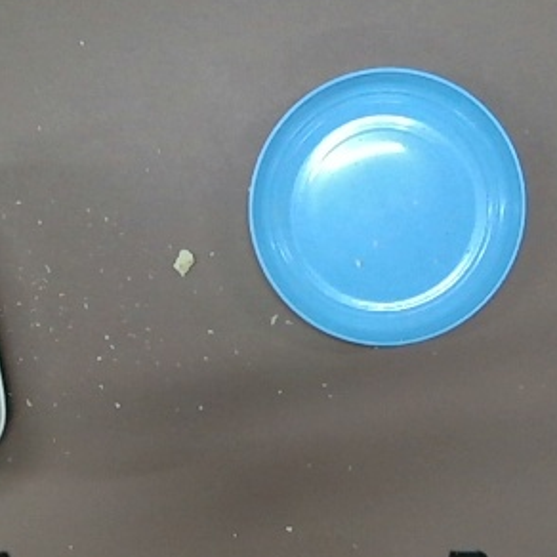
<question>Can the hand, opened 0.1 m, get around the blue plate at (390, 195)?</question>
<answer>no</answer>
